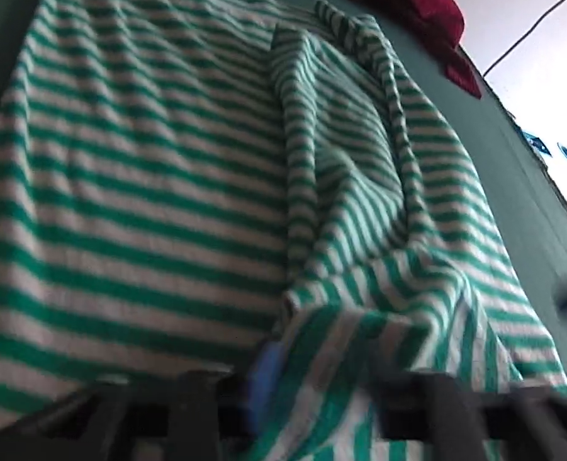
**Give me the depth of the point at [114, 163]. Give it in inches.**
~9.3in

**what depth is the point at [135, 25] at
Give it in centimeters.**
~31.9cm

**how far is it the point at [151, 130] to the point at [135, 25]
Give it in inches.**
~4.6in

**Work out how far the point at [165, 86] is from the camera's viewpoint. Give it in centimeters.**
~29.2cm

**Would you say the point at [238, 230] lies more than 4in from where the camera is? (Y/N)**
Y

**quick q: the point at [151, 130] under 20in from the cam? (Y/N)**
Y

